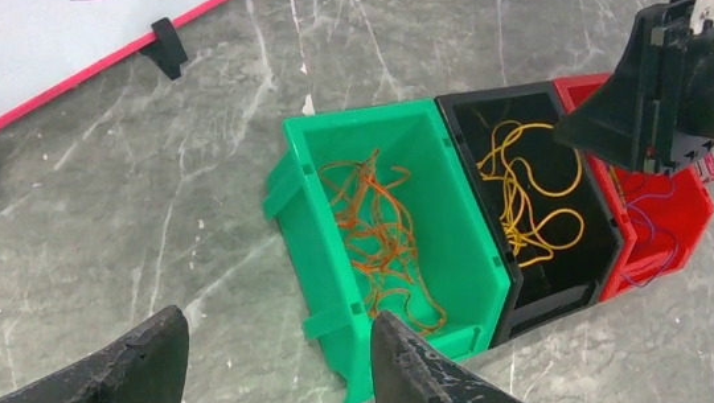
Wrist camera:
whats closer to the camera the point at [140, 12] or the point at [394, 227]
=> the point at [140, 12]
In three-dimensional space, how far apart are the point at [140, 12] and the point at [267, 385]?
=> 261 millimeters
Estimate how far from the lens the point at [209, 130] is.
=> 419 millimeters
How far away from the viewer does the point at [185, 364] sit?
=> 139 millimeters
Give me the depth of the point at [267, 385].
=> 368 millimeters
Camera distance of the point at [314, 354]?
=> 390 millimeters
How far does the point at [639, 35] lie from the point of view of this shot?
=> 354 millimeters
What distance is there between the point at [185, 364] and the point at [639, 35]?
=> 328 millimeters
